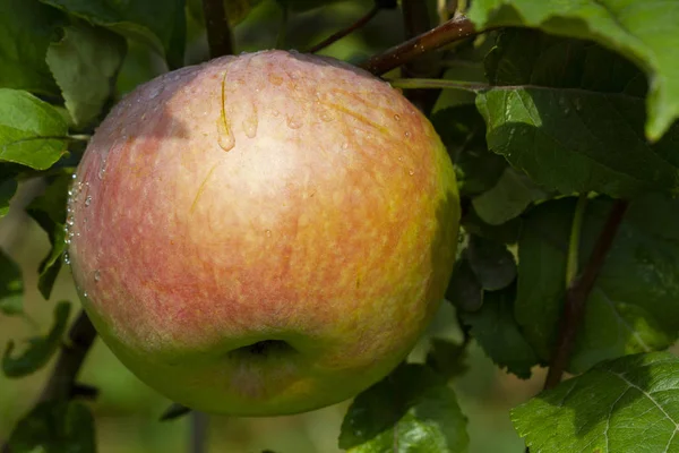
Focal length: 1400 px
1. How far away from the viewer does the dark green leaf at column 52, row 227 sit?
approximately 33.8 centimetres
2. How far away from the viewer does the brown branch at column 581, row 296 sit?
approximately 33.4 centimetres
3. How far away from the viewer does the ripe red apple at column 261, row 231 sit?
approximately 27.8 centimetres
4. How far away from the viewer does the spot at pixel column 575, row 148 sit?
approximately 29.7 centimetres
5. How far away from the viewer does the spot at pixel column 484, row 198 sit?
approximately 33.3 centimetres
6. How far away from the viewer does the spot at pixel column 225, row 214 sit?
approximately 27.8 centimetres
